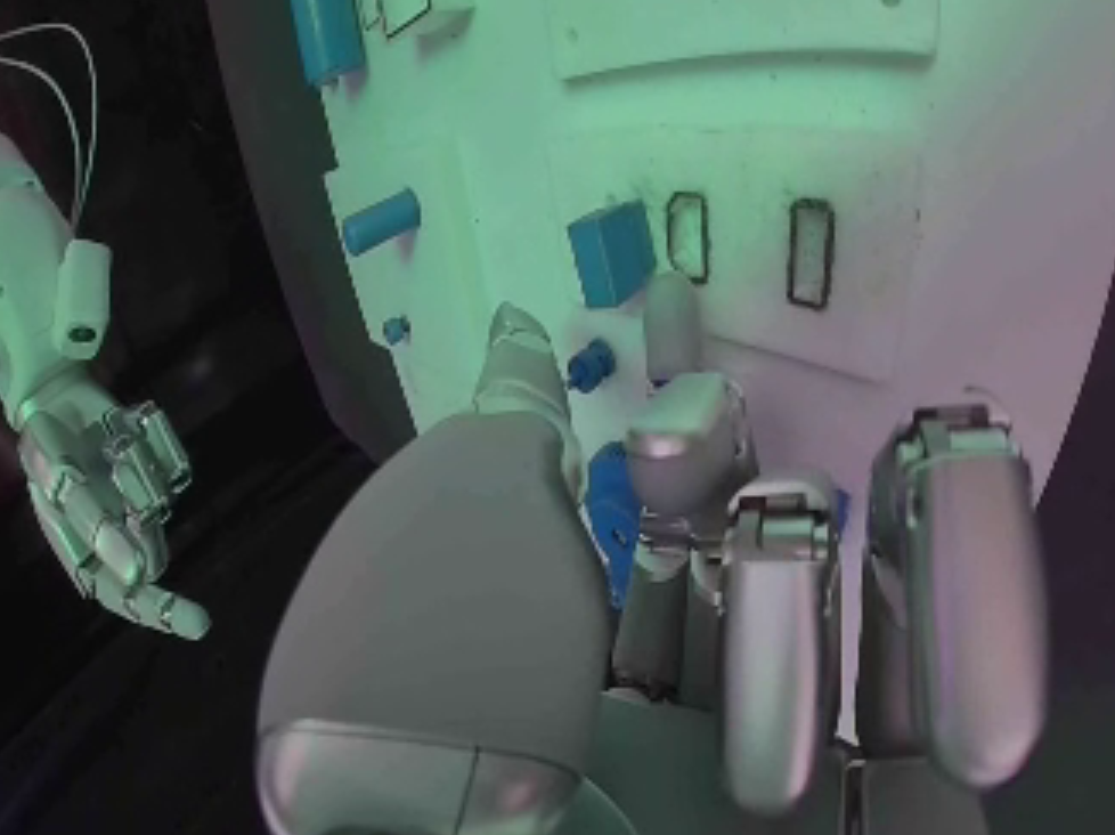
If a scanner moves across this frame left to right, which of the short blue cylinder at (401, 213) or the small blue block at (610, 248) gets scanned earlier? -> The short blue cylinder.
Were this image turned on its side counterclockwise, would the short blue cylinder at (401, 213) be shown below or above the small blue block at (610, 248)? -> Below.
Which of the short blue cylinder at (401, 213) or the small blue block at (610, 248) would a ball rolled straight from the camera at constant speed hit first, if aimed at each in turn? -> The small blue block.
